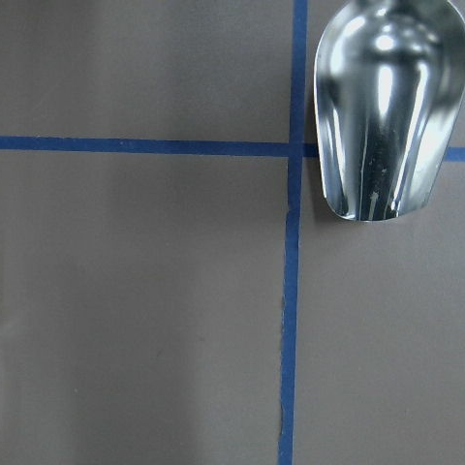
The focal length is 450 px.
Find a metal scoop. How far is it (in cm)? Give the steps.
Location: (392, 67)
Edge pixels: (316, 110), (457, 110)
Apparent size = 457 - 316 = 141 px
Actual size ≈ 9.1 cm
Distance from the camera = focal length * actual size / apparent size = 450 * 9.1 / 141 = 29.0 cm
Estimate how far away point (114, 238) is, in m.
0.331
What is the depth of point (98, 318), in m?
0.330
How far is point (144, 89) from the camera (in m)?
0.333
